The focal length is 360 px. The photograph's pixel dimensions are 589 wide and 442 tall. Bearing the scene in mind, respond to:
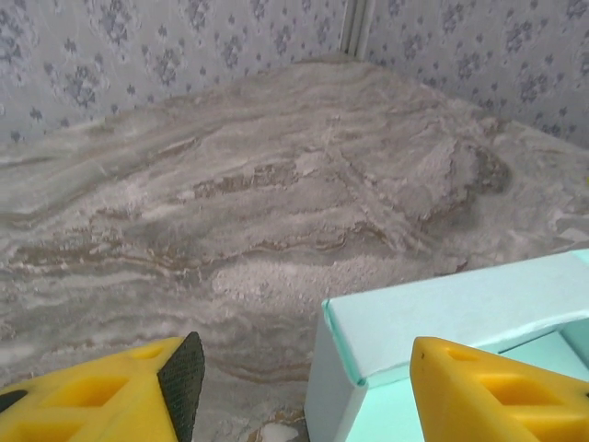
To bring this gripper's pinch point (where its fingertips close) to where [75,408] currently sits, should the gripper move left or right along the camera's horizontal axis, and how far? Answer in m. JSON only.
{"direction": "left", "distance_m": 0.038}

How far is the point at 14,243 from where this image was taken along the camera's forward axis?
11.50 inches

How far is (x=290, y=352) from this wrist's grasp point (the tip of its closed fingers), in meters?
0.17

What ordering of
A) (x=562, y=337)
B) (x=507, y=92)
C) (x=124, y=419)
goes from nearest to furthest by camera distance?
(x=124, y=419)
(x=562, y=337)
(x=507, y=92)

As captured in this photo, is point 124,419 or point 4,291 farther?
point 4,291

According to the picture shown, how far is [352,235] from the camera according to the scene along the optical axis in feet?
1.12

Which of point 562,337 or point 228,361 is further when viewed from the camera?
point 562,337

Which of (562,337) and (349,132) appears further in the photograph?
(349,132)

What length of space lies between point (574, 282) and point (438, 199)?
22.6cm

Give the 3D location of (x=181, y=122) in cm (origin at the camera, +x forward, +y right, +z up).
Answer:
(45.8, -14.9, 12.5)

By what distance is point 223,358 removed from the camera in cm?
24.1

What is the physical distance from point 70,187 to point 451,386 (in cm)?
38.1

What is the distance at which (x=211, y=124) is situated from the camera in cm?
46.2

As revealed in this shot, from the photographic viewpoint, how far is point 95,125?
43.1 centimetres

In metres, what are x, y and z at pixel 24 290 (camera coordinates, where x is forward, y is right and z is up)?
(0.262, -0.202, -0.051)

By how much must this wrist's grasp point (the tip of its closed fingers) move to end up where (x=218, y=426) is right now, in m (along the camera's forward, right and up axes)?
(0.118, -0.049, -0.086)

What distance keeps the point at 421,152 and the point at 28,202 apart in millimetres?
436

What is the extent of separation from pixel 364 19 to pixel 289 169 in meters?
0.49

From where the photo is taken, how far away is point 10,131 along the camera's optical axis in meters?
0.40

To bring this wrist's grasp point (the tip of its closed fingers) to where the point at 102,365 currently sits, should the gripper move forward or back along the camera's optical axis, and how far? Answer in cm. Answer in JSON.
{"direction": "back", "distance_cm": 2.0}

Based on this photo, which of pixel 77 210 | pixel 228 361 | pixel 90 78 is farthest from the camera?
pixel 90 78

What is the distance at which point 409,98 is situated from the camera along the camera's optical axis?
23.25 inches

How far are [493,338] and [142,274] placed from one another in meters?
0.24

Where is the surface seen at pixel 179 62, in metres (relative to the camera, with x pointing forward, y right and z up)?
(0.507, -0.168, 0.225)

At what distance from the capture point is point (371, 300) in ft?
0.53

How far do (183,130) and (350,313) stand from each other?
367 mm

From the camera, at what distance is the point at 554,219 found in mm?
391
